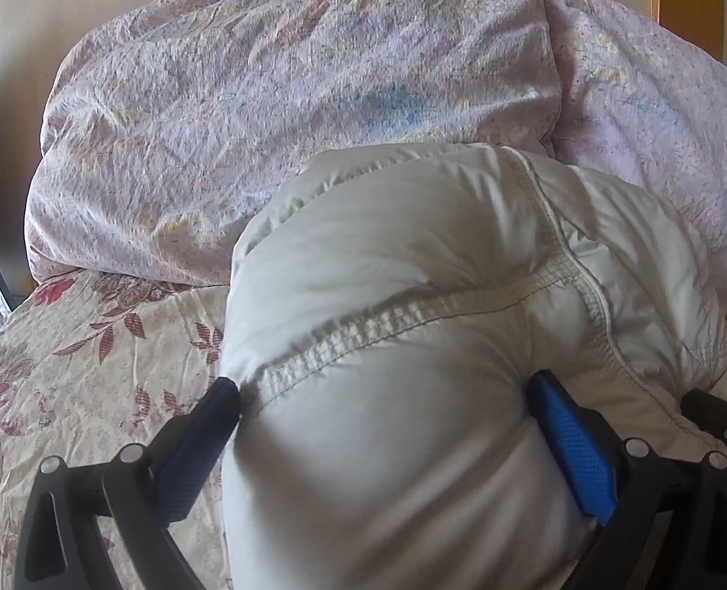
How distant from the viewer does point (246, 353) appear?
0.375 ft

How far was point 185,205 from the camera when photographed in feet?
0.827

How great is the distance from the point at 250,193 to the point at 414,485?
0.757ft

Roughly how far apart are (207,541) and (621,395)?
0.200 metres

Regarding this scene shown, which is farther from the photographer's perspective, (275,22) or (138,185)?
(138,185)

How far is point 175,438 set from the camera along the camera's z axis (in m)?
0.075

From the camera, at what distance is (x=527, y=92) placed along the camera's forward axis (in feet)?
0.710

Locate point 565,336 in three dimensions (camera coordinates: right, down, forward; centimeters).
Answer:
(7.6, 1.6, 11.3)

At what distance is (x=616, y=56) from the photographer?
0.187m

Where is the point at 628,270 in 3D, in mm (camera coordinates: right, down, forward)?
(116, -10, 117)

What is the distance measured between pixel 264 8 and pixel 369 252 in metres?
0.267

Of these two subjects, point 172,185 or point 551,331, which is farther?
point 172,185

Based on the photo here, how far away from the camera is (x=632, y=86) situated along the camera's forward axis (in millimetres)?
191

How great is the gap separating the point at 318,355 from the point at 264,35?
0.270 m

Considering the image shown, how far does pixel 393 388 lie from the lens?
92mm

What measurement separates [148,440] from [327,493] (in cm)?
15.3

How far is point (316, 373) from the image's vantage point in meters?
0.099

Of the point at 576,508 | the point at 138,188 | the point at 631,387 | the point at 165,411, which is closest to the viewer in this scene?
the point at 576,508

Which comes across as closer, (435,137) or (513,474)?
(513,474)

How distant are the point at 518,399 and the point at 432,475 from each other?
41mm

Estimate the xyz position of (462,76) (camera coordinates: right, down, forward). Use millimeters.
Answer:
(71, -162, 207)

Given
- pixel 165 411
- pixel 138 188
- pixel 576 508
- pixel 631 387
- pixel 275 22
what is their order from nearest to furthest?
pixel 576 508 < pixel 631 387 < pixel 165 411 < pixel 275 22 < pixel 138 188

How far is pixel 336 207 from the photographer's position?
0.124m
